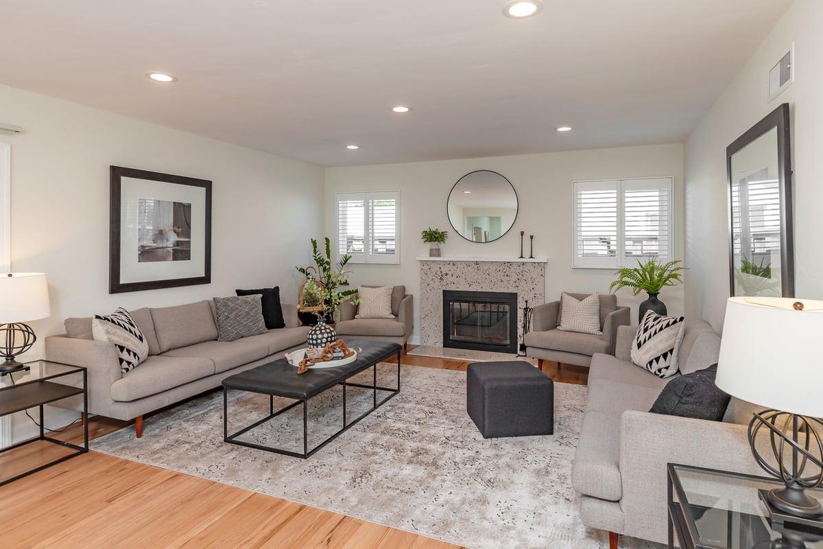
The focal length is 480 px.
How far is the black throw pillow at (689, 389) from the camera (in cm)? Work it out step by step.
Edge pixels: (655, 399), (730, 399)
Actual size ~ 31.4 cm
Apparent size = 730 - 655 = 75 px
Depth = focal length * actual size / apparent size = 480 * 31.4 / 75 = 201.0 cm
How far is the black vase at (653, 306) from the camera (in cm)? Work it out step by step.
Edge pixels: (657, 292), (638, 323)
Actual size ~ 35.6 cm
Apparent size = sqrt((657 - 638)**2 + (323 - 292)**2) = 36 px
Depth = focal length * actual size / apparent size = 480 * 35.6 / 36 = 474.7 cm
